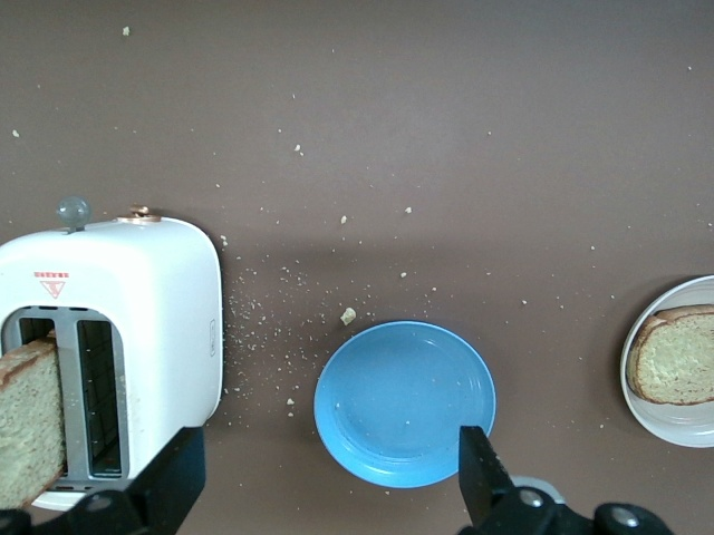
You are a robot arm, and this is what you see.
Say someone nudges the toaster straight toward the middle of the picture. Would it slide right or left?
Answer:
Right
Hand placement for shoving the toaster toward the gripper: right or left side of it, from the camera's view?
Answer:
Left
